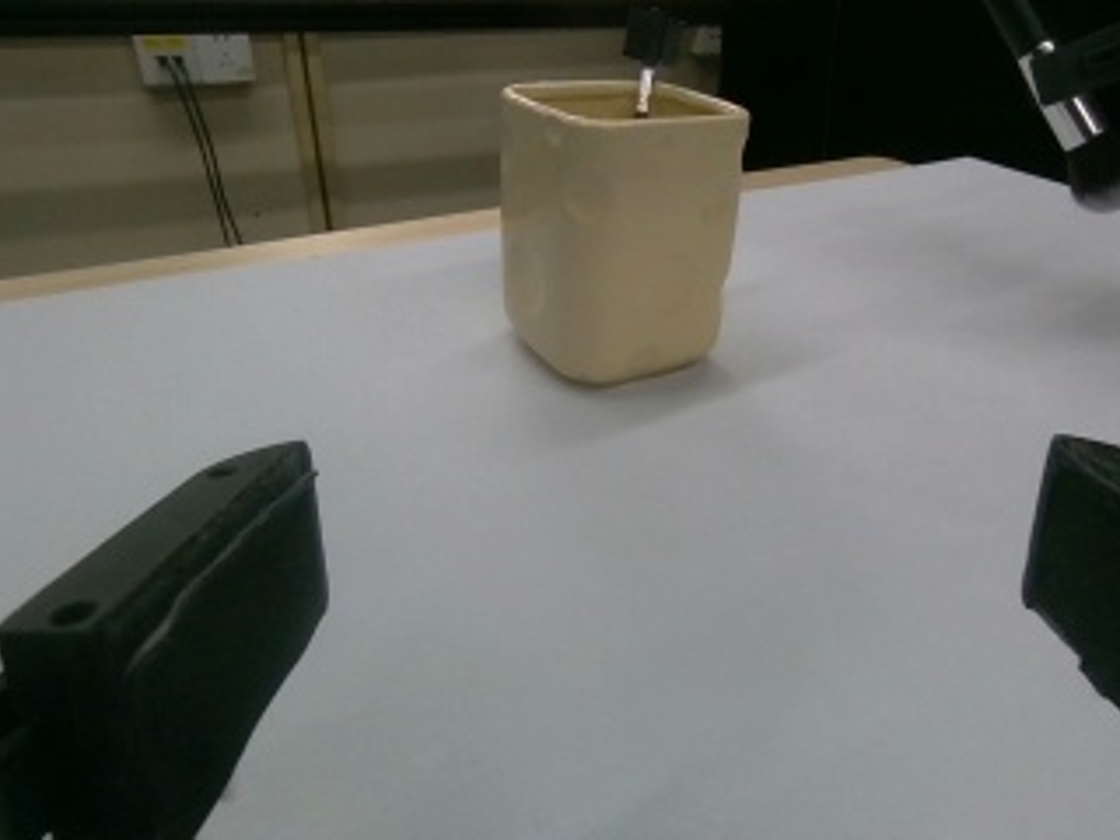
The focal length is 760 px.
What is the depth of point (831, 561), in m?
0.24
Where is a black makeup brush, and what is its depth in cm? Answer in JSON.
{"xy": [1111, 166], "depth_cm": 34.6}
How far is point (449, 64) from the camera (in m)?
1.48
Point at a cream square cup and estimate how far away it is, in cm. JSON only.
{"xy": [621, 183], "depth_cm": 27.1}
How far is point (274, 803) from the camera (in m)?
0.17
